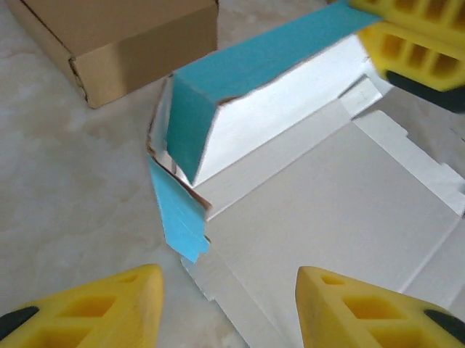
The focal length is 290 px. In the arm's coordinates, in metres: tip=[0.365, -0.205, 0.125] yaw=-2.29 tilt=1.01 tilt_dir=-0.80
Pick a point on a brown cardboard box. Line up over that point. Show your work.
Brown cardboard box: at (112, 46)
Spot straight below the gripper: (207, 315)
Error right in the image ≈ -0.089 m
Error up in the image ≈ 0.188 m
Image right, in the arm's axes = (cos(yaw), sin(yaw)) = (cos(-2.29), sin(-2.29)) = (-0.659, -0.752)
Image up, in the arm's axes = (-sin(yaw), cos(yaw)) = (0.752, -0.659)
Move = error right · image right + error up · image up = -0.089 · (-0.659, -0.752) + 0.188 · (0.752, -0.659) = (0.200, -0.057) m
Target = tip + move = (0.365, -0.205) + (0.200, -0.057) = (0.565, -0.262) m
Length of the move = √(0.200² + (-0.057)²) = 0.208 m
Lined up already (within 0.02 m)? 0.208 ≥ 0.02, so no
